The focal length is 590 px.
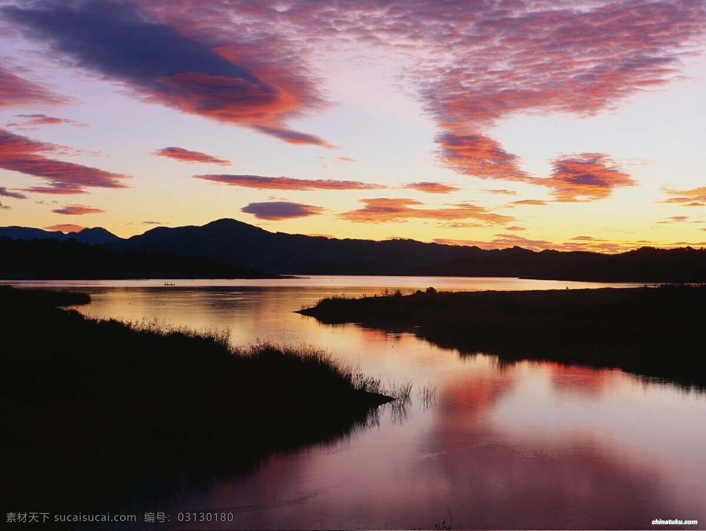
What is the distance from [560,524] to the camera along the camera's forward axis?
1263cm

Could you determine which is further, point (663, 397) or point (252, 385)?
point (663, 397)

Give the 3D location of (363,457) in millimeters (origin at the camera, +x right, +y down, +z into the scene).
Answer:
(312, 5498, 16953)

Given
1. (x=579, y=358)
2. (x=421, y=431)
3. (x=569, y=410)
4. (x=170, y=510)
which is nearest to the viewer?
(x=170, y=510)

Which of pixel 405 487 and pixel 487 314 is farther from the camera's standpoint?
pixel 487 314

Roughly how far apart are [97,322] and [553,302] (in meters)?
41.6

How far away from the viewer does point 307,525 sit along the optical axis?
484 inches

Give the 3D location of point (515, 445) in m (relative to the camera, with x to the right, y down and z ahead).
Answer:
(5.05, 5.58, 18.39)

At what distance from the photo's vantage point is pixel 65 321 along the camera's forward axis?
34094 millimetres

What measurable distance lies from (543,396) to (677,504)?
40.3 feet

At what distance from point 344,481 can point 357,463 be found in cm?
143

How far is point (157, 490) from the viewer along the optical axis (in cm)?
1377

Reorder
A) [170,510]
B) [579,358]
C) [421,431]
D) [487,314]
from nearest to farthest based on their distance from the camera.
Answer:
[170,510] < [421,431] < [579,358] < [487,314]

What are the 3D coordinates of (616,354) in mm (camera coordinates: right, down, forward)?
(16751, 5634, 37688)

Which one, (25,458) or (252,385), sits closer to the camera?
(25,458)

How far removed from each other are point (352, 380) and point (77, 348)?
437 inches

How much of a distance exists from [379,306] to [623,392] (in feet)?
141

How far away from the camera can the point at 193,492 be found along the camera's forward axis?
1388 centimetres

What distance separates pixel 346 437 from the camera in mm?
18781

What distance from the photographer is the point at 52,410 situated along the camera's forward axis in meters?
16.0

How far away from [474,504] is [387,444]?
16.4 ft

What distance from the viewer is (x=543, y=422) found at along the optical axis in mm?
21406

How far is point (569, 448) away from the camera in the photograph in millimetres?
18016
